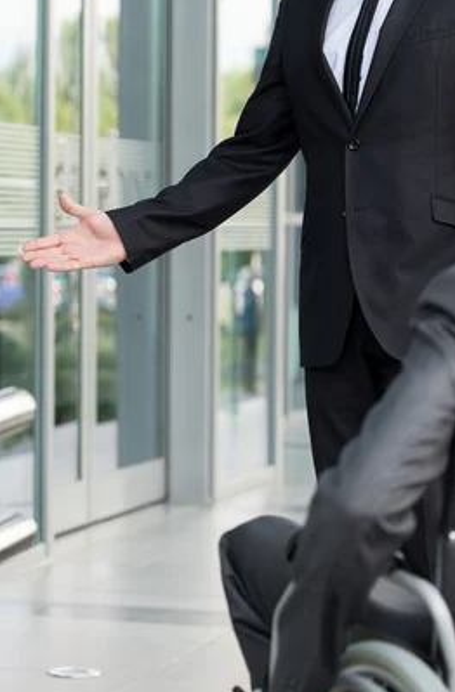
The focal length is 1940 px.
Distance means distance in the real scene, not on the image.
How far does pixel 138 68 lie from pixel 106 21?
37 cm

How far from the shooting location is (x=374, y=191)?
3298 millimetres

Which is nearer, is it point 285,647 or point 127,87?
point 285,647

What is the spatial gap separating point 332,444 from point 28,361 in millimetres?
3550

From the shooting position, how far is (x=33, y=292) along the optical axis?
672 centimetres

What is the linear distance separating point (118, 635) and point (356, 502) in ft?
11.7

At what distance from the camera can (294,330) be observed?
1209 cm

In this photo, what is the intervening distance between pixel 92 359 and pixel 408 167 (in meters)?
4.24

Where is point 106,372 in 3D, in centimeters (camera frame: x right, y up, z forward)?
(-48, -10, 771)

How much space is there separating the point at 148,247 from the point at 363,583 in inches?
56.5

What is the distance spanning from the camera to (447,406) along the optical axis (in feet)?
6.46

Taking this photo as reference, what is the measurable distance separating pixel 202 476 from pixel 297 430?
3.81 m

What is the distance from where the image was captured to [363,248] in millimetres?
3306

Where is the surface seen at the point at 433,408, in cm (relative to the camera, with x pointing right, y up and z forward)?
(21, -6, 196)

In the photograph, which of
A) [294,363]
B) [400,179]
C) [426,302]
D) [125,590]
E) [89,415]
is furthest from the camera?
[294,363]

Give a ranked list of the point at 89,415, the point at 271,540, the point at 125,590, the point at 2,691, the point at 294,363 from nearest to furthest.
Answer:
the point at 271,540
the point at 2,691
the point at 125,590
the point at 89,415
the point at 294,363

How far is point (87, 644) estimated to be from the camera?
17.5 ft

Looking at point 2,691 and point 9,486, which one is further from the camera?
point 9,486

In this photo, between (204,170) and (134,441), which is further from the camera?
(134,441)

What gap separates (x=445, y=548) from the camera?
2075 mm

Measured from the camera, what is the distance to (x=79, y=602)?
5.96 metres

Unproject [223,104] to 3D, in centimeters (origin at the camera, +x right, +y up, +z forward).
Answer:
(-2, 104, 833)

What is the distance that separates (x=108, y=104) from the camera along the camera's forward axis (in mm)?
7653
